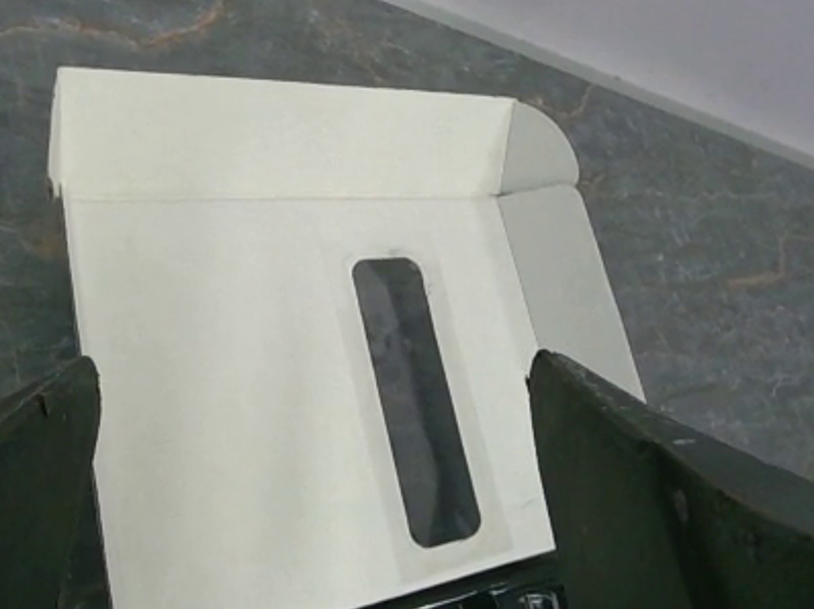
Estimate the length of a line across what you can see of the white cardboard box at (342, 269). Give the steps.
Physical size ≈ 25.6 cm
Edge pixels: (316, 87), (390, 597)
Size in the image = √((390 − 316)² + (597 − 87)²) = 515 px
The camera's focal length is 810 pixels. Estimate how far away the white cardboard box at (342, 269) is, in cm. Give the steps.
Distance from the camera = focal length × physical size / size in the image = 810 × 25.6 / 515 = 40.3 cm
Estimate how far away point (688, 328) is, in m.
0.637
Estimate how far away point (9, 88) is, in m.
0.456
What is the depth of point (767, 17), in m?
0.677
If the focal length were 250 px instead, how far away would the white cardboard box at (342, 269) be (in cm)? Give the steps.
Distance from the camera = focal length × physical size / size in the image = 250 × 25.6 / 515 = 12.4 cm
